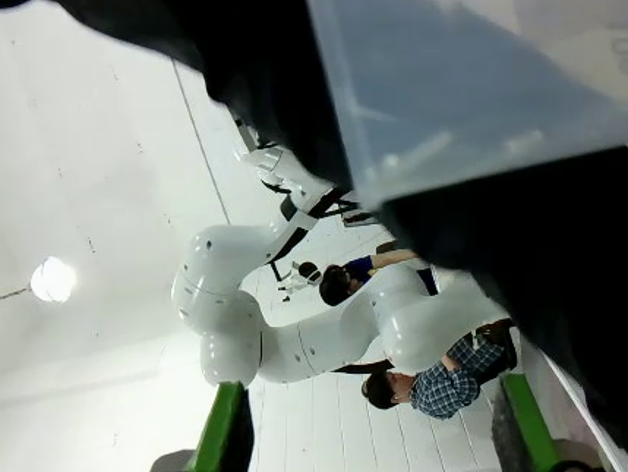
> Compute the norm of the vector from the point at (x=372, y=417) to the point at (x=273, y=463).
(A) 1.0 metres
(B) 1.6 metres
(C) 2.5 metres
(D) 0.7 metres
D
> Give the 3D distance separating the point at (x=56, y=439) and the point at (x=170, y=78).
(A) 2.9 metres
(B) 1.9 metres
A
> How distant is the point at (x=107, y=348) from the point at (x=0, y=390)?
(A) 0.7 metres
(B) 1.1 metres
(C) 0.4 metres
B
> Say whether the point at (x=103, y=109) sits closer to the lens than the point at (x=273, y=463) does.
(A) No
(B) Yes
A
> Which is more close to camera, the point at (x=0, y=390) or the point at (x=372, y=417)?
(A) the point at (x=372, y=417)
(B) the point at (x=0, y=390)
A
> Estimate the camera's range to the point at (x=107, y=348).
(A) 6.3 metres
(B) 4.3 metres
B
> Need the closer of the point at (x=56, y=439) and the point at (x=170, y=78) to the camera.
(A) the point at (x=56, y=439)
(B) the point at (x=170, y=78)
A
